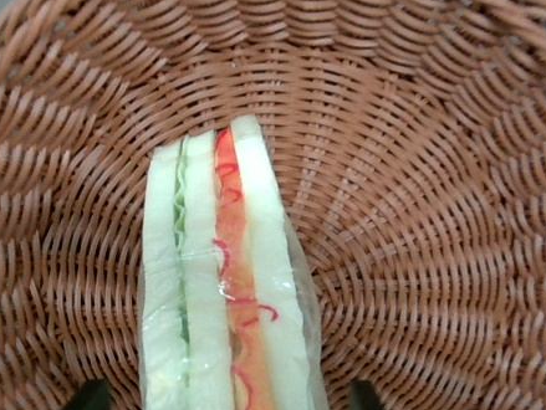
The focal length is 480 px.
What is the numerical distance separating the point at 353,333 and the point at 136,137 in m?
0.133

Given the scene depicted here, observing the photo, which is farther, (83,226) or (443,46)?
(83,226)

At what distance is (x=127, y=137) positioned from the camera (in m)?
0.212

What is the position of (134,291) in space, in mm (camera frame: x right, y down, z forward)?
(-63, 40, 219)

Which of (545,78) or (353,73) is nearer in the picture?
(545,78)

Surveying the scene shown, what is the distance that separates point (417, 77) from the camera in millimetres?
209

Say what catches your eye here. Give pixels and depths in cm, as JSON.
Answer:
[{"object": "basket weave", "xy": [464, 185], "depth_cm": 21.8}, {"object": "sandwich", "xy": [229, 348], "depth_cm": 13.7}]

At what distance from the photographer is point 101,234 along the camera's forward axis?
0.217 meters

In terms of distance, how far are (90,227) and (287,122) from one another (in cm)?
10.0

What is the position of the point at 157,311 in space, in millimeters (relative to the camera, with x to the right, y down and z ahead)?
(-36, 33, 147)

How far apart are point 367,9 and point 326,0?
16 millimetres

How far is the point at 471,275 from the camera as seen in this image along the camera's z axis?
0.722ft

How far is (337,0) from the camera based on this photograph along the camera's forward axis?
0.626 feet

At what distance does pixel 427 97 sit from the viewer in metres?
0.212

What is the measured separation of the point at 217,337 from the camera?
0.139 meters

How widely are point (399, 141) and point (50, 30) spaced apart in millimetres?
144

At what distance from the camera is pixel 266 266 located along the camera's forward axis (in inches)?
5.92

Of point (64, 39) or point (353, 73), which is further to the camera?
point (353, 73)
